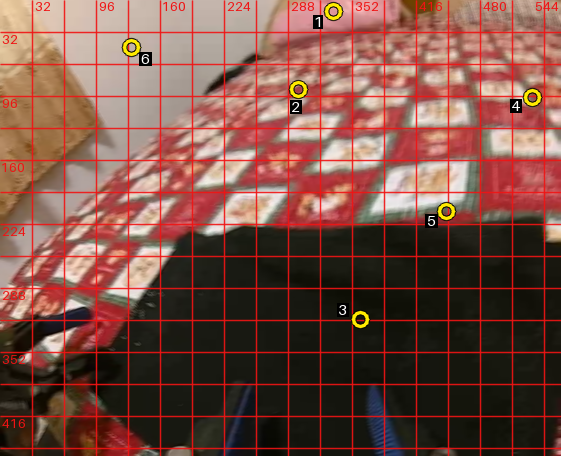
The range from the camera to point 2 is 68.0 centimeters.
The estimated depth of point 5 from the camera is 20.7 centimeters.
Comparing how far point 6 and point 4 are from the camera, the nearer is point 4.
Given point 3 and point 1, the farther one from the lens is point 1.
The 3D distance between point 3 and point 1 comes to 149.3 centimeters.
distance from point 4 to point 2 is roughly 45.5 centimeters
